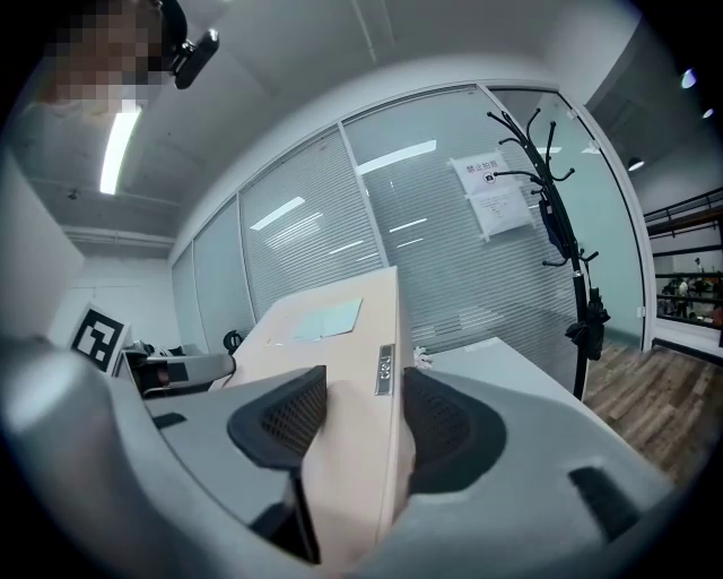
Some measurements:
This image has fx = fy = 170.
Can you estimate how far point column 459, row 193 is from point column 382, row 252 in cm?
Around 51.4 centimeters.
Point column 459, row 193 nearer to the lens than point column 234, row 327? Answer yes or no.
Yes.
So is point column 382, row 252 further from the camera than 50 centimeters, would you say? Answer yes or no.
Yes.
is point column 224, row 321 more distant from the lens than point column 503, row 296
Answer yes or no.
Yes.
